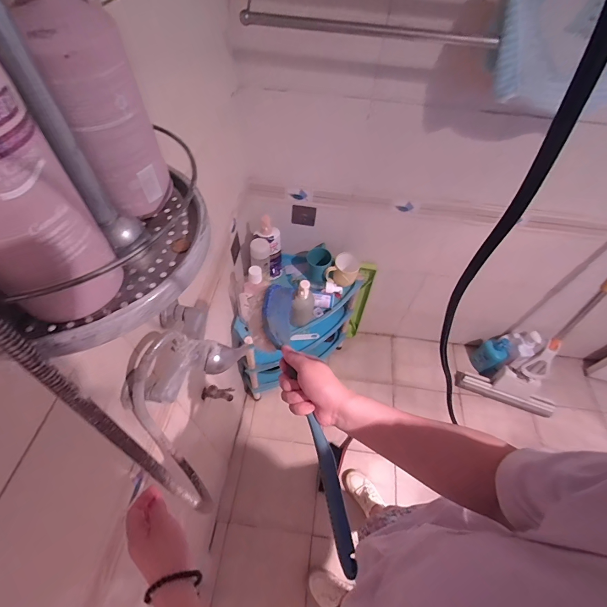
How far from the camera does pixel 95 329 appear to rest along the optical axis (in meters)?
0.274

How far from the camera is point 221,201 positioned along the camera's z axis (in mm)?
945

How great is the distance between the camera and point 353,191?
99.6cm

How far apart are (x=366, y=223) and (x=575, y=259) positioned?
740mm

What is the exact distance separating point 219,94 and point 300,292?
531 millimetres

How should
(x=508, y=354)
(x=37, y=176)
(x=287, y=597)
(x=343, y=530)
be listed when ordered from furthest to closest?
(x=508, y=354) > (x=287, y=597) > (x=343, y=530) > (x=37, y=176)

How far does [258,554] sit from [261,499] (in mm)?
159

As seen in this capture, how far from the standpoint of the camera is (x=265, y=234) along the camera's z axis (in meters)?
1.001

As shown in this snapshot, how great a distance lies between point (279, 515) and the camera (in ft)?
3.813

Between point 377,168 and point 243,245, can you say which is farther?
point 243,245

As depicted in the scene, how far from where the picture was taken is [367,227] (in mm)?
1140

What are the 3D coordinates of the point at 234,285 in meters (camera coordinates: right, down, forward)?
(-0.214, -0.054, 1.022)

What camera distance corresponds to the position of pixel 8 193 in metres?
0.187

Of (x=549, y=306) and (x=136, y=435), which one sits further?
(x=549, y=306)

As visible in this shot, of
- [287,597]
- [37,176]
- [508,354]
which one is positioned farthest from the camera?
[508,354]

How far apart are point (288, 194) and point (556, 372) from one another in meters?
1.335

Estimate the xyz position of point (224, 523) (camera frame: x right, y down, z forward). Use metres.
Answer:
(-0.274, 0.761, 1.150)

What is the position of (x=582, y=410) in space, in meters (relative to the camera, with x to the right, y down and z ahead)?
(1.144, 0.440, 1.364)

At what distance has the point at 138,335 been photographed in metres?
0.515

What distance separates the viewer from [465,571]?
251 millimetres

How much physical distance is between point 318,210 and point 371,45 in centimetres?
44.6

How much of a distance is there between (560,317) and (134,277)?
1765mm

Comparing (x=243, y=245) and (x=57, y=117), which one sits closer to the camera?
(x=57, y=117)
